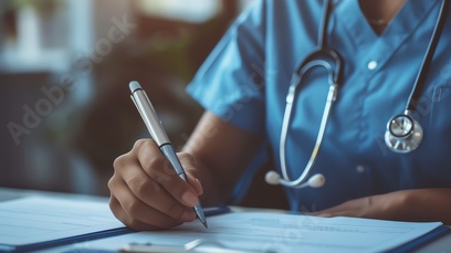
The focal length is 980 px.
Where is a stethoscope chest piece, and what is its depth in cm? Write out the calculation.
Pixel: (404, 134)
Endpoints: (397, 153), (409, 113)
Size in the image = √((409 − 397)² + (153 − 113)²) = 42 px
Real size ≈ 4.5 cm
Depth = focal length × real size ÷ size in the image = 980 × 4.5 ÷ 42 = 105.0 cm
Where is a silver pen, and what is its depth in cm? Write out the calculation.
Pixel: (159, 136)
Endpoints: (132, 81), (207, 227)
Size in the image = √((207 − 132)² + (227 − 81)²) = 164 px
Real size ≈ 15.5 cm
Depth = focal length × real size ÷ size in the image = 980 × 15.5 ÷ 164 = 92.6 cm
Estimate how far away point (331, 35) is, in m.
1.21
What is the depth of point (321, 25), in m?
1.22
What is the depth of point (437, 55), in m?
1.12
